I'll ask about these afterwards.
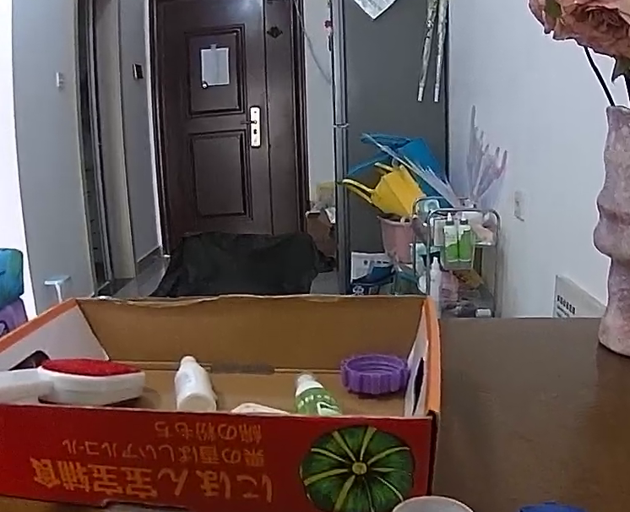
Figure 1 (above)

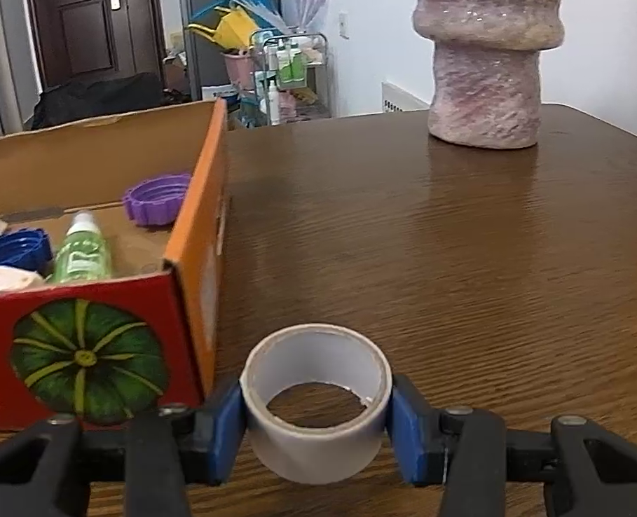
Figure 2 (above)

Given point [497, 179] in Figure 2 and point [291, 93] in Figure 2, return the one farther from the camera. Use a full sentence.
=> Of point [497, 179] in Figure 2 and point [291, 93] in Figure 2, the one farther from the camera is point [291, 93] in Figure 2.
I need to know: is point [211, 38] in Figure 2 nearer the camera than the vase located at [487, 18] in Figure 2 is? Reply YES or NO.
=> NO
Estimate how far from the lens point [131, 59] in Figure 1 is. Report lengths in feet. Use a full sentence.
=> Seen from the camera, point [131, 59] in Figure 1 lies at a depth of 14.2 ft.
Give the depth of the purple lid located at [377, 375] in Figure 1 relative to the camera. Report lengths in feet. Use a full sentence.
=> The photo places the purple lid located at [377, 375] in Figure 1 at a depth of 1.6 ft.
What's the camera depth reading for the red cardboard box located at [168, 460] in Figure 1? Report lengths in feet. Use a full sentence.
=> The red cardboard box located at [168, 460] in Figure 1 sits 1.1 ft from the camera.
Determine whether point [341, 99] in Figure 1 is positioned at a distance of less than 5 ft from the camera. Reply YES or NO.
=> NO
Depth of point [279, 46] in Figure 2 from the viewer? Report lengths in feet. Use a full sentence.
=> The z-distance from the camera to point [279, 46] in Figure 2 is 6.0 ft.
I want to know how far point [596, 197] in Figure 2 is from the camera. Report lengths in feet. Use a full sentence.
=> Measured from the camera, point [596, 197] in Figure 2 is 1.2 ft away.
